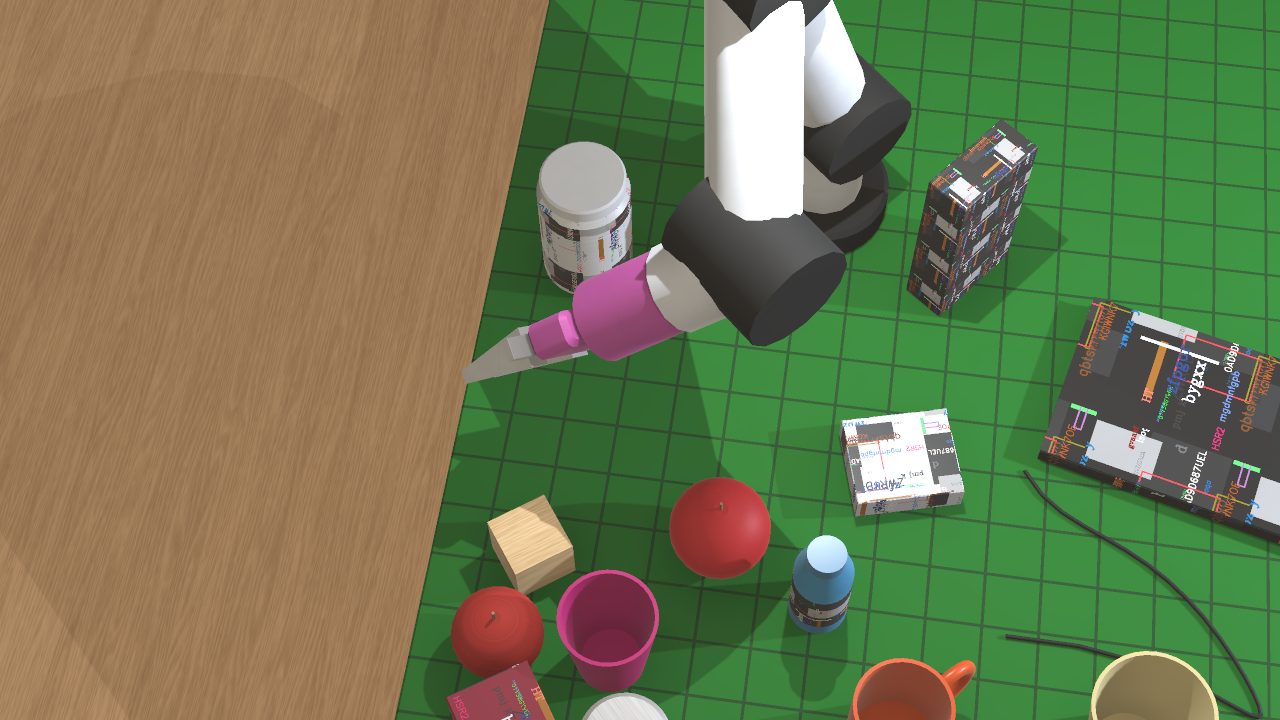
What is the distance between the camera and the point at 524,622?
1448 mm

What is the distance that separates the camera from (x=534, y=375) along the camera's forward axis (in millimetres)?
1615

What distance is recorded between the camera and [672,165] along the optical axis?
171.3 cm

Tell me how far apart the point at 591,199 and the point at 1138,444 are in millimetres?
486

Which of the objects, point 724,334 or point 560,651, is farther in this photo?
point 724,334

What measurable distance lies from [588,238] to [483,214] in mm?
1152

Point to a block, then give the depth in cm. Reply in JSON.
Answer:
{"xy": [532, 545], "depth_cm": 148.8}

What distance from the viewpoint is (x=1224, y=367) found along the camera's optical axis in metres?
1.593

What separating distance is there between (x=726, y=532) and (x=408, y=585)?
1.040 m

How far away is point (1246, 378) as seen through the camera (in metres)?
1.588

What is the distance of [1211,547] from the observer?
1533mm

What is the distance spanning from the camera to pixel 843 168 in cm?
154.8

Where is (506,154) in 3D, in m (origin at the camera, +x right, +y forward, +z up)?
(-0.190, 2.742, 0.293)

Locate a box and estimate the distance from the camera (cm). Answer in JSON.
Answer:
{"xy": [970, 216], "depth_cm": 150.8}

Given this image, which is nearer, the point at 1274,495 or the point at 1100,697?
the point at 1100,697

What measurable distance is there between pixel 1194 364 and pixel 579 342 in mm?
538

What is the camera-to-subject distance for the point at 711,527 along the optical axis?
1470 millimetres

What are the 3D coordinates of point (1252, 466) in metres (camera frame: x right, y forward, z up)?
(0.494, 1.550, -0.086)

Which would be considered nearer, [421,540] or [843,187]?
[843,187]
